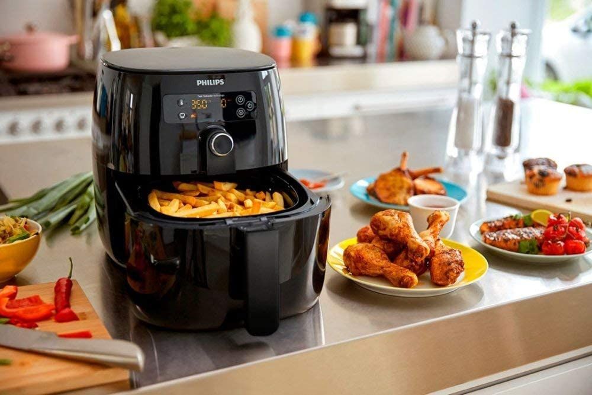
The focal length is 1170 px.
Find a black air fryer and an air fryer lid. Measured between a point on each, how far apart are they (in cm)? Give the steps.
Black air fryer: pixel (203, 147), depth ≈ 146.3 cm
Air fryer lid: pixel (187, 60), depth ≈ 150.0 cm
Gap in the image plane ≈ 11.6 cm
Depth gap = 150.0 − 146.3 = 3.7 cm
Straight-line distance = √(gap in the image plane² + depth gap²) = √(11.6² + 3.7²) = 12.2 cm
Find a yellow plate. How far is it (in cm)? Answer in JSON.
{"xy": [425, 282], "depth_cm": 149.3}
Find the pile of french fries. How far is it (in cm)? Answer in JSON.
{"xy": [214, 201], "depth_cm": 146.8}
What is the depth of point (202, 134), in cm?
146.2
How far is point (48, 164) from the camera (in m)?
2.081
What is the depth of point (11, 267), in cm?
148.0
